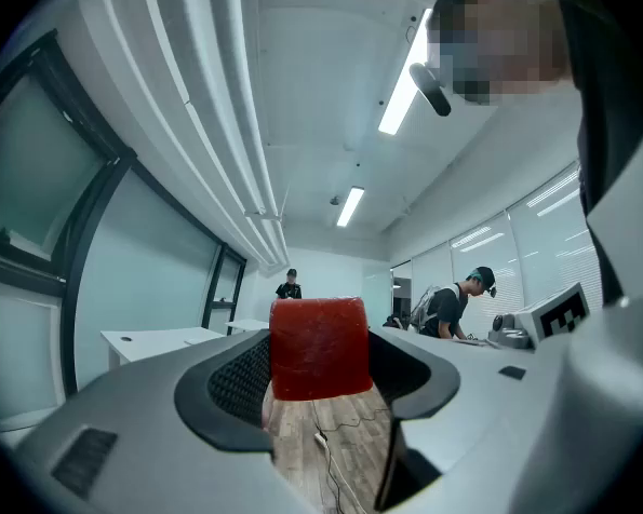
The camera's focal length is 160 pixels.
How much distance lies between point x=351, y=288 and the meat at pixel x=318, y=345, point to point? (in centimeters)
418.7
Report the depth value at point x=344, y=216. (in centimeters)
299.9
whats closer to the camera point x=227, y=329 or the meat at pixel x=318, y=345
meat at pixel x=318, y=345
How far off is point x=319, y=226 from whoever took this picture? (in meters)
4.529
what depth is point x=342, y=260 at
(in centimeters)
432.2
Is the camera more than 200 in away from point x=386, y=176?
No
